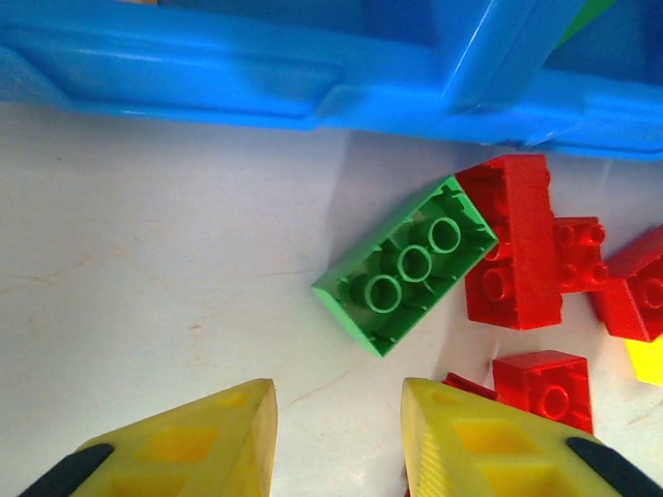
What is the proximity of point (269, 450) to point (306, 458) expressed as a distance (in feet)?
0.238

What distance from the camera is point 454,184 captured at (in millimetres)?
148

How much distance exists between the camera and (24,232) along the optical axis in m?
0.129

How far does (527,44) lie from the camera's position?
0.326ft

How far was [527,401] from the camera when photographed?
0.155 m

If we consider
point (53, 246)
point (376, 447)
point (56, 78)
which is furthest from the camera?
point (376, 447)

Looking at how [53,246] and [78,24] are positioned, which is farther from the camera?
[53,246]

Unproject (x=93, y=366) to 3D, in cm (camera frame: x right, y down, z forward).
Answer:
(-7.9, 3.9, 13.3)

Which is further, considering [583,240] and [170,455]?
[583,240]

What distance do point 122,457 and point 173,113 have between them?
0.092 m

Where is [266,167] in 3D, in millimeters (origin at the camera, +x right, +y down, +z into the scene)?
(-24, -30, 152)

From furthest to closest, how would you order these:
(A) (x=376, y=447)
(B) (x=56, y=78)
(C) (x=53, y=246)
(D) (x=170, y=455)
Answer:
(A) (x=376, y=447) > (C) (x=53, y=246) > (B) (x=56, y=78) > (D) (x=170, y=455)

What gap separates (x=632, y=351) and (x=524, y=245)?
0.105m

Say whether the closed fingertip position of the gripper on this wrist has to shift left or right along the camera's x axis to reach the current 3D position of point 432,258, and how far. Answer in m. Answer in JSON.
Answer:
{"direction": "right", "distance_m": 0.035}

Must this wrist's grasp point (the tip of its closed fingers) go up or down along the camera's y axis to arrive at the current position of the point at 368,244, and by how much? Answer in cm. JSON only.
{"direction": "up", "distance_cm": 3.6}

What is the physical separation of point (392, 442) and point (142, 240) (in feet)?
0.400

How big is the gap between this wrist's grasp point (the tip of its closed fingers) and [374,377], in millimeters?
71

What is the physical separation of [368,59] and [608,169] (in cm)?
16.1

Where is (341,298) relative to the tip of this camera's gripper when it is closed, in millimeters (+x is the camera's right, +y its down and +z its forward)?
(2, -17, 49)

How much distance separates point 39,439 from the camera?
128mm

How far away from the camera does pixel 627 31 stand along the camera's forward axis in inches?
7.93

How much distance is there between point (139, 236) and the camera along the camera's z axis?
0.456ft

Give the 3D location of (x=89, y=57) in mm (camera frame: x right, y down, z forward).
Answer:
(-55, -43, 91)

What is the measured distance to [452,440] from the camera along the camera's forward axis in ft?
0.210

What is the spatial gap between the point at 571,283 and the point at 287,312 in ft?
0.372

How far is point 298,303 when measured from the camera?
0.504ft
